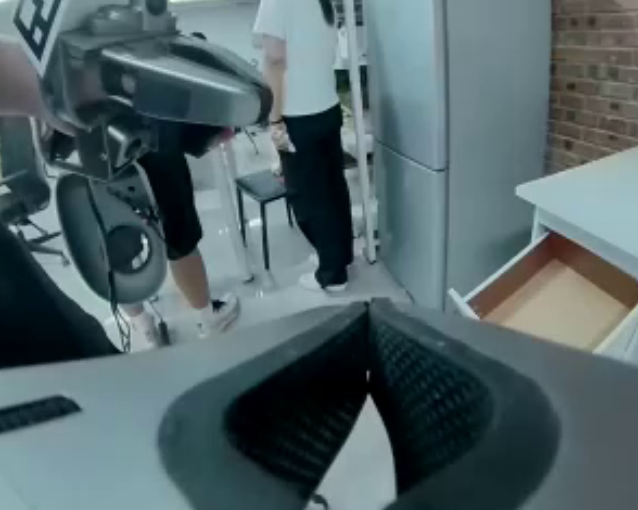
### Compute the depth of the drawer at [560, 294] in camera coordinates.
(A) 68.8 cm
(B) 150.5 cm
(C) 14.4 cm
(D) 31.5 cm
A

### Using depth, how far is the drawer at [560, 294] from the surface at [417, 81]?
(A) 72.9 cm
(B) 112.3 cm
(C) 266.5 cm
(D) 173.0 cm
A

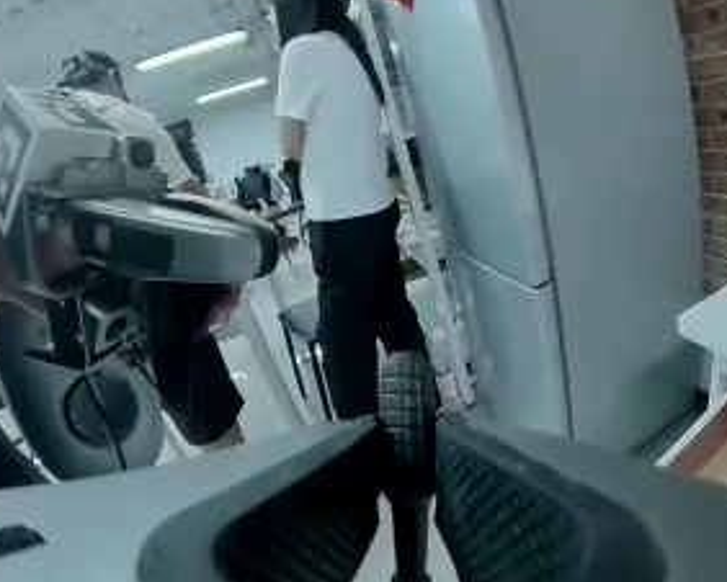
### Compute the depth of the surface at [537, 256] in camera coordinates.
(A) 135.0 cm
(B) 266.8 cm
(C) 34.6 cm
(D) 68.3 cm
D

### Using depth, how far is the surface at [537, 256] from the surface at [568, 248]?
(A) 8.0 cm
(B) 4.5 cm
A

